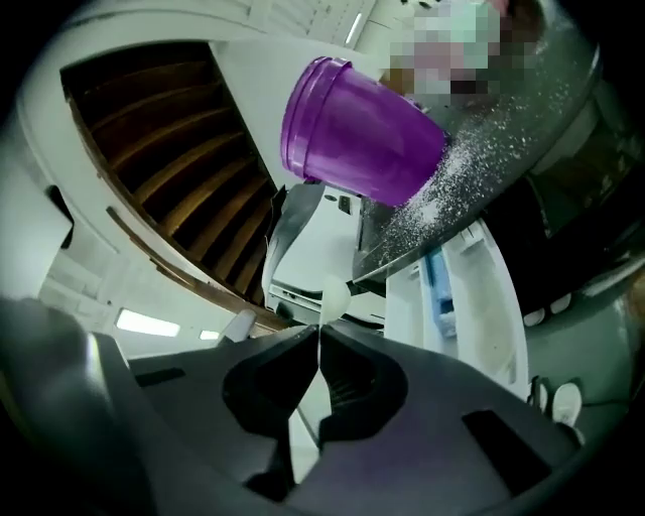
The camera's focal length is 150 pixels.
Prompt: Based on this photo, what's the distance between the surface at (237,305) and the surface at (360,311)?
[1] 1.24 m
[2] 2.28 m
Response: [1]

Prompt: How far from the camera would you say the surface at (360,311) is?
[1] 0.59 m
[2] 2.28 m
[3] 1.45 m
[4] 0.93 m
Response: [1]

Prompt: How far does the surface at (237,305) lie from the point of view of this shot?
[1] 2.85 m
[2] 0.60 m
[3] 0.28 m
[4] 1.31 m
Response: [4]

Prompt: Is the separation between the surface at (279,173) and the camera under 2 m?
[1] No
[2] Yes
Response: [2]

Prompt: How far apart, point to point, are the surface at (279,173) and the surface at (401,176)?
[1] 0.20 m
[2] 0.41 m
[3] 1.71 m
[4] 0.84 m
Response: [3]

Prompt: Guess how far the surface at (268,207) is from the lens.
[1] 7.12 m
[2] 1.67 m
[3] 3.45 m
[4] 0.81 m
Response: [2]

